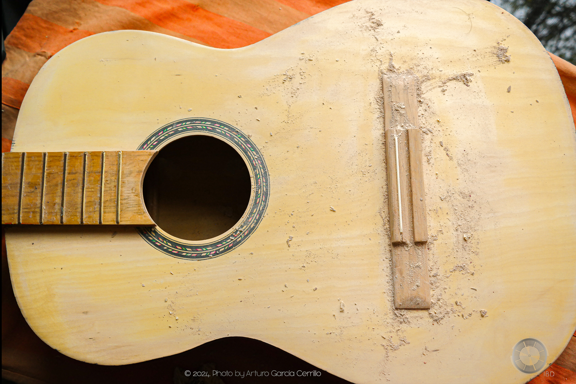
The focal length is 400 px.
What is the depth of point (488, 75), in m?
0.272
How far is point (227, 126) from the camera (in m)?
0.272
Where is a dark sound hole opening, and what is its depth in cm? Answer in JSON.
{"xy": [196, 188], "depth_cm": 35.9}
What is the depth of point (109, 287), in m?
0.258
